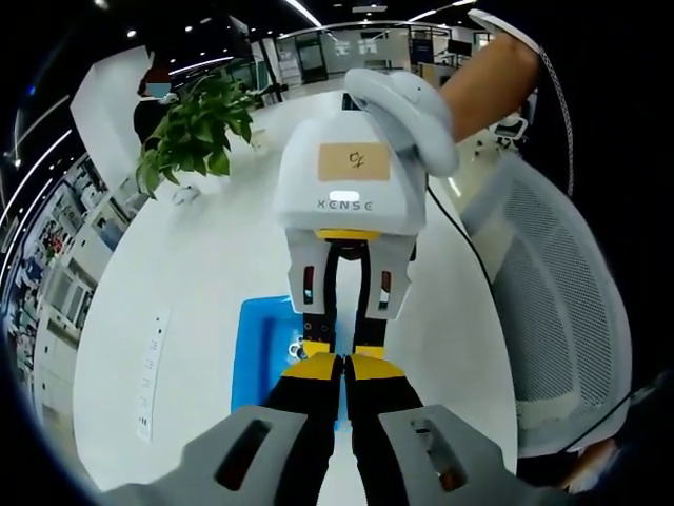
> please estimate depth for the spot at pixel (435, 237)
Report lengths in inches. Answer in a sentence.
Relative to the camera, the spot at pixel (435, 237) sits at a depth of 14.0 inches.
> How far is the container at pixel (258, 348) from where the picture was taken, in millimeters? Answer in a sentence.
Looking through the camera, the container at pixel (258, 348) is about 273 millimeters away.
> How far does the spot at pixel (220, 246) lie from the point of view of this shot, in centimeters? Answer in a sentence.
From where the picture was taken, the spot at pixel (220, 246) is about 42.8 centimeters away.
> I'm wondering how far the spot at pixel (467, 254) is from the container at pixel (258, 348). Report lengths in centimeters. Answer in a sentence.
From the container at pixel (258, 348) to the spot at pixel (467, 254) it is 34.9 centimeters.
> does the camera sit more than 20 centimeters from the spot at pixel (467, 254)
Yes
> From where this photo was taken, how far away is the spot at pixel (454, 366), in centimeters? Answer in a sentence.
The camera is separated from the spot at pixel (454, 366) by 22.7 centimeters.
